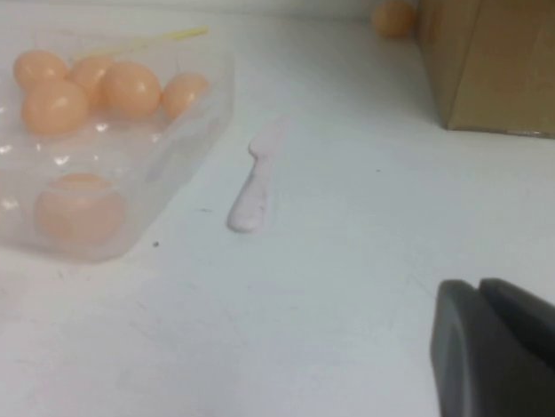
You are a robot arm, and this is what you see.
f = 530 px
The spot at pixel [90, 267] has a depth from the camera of 322 millimetres.
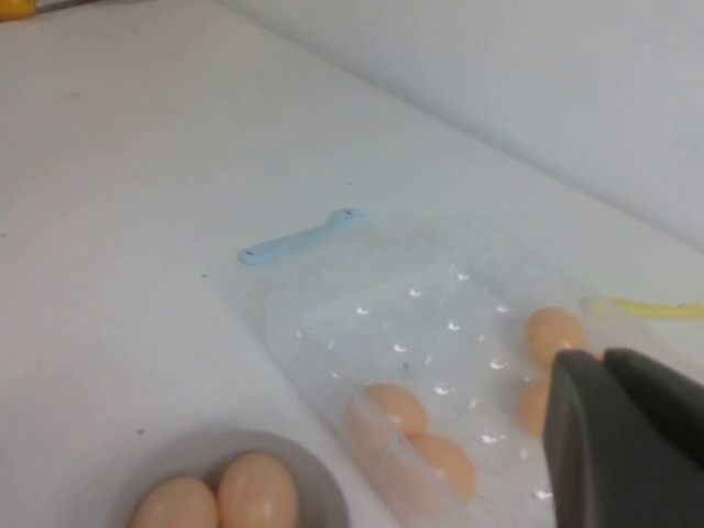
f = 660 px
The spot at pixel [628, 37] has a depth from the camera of 631 millimetres.
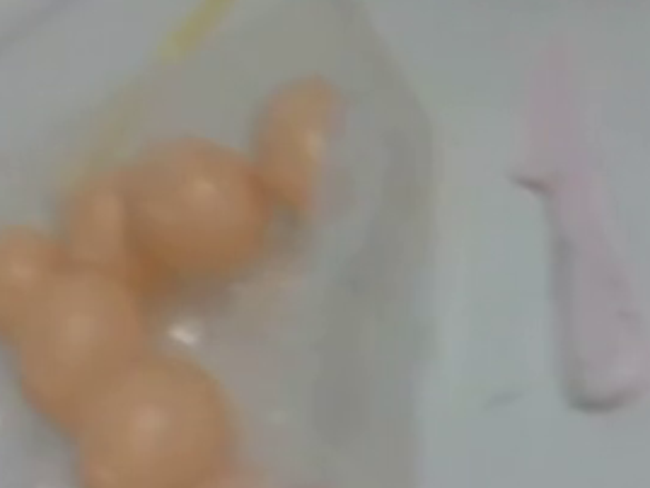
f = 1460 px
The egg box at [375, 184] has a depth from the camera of 426 millimetres.
